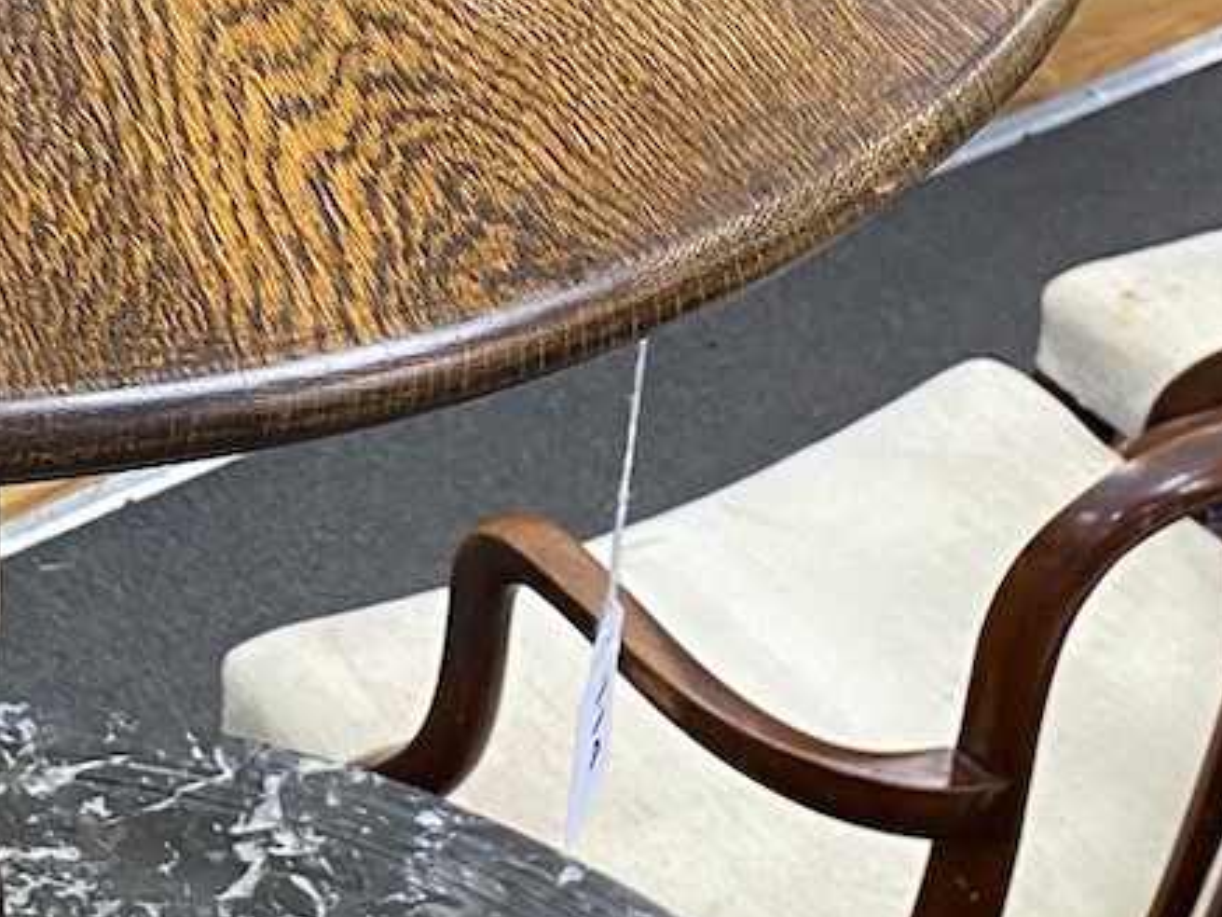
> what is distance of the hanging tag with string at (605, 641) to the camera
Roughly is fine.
It's 2.0 m away.
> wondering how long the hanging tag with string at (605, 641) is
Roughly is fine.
I'd say 0.2 m.
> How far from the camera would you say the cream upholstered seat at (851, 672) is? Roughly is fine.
Roughly 2.5 m from the viewpoint.
